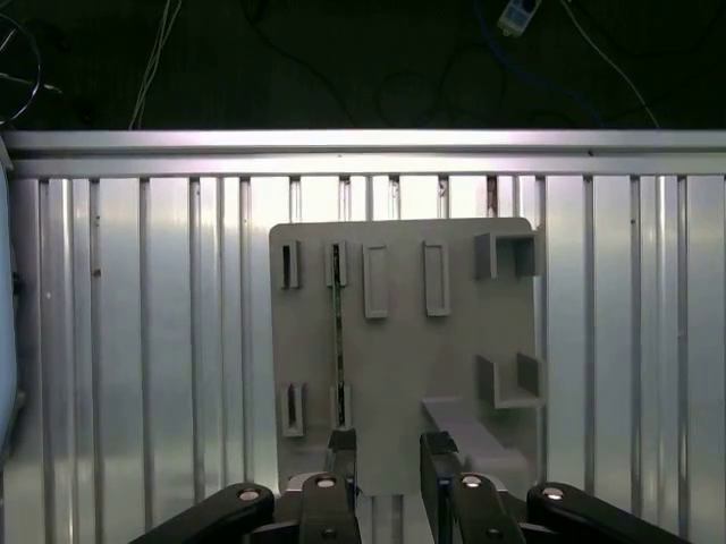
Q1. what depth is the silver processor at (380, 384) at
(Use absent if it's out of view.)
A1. absent

